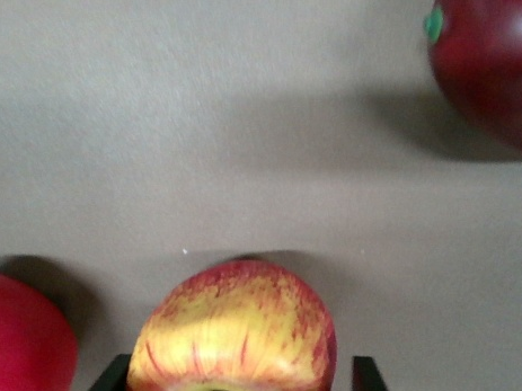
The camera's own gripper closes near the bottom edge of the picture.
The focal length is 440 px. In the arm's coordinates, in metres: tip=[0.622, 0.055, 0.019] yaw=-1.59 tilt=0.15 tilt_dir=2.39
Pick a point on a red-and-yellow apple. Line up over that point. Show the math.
Red-and-yellow apple: pixel (232, 389)
Where the gripper would land: (244, 386)
Offset right in the image ≈ 0.003 m
Offset up in the image ≈ 0.021 m
Image right, in the arm's axes = (cos(yaw), sin(yaw)) = (cos(-1.59), sin(-1.59)) = (-0.019, -1.000)
Image up, in the arm's axes = (-sin(yaw), cos(yaw)) = (1.000, -0.019)
Move = offset right × image right + offset up × image up = 0.003 × (-0.019, -1.000) + 0.021 × (1.000, -0.019) = (0.021, -0.003) m
New position = tip + move = (0.622, 0.055) + (0.021, -0.003) = (0.643, 0.052) m
Length of the move = √(0.021² + (-0.003)²) = 0.021 m
Lined up already (within 0.02 m)? 0.021 ≥ 0.02, so no
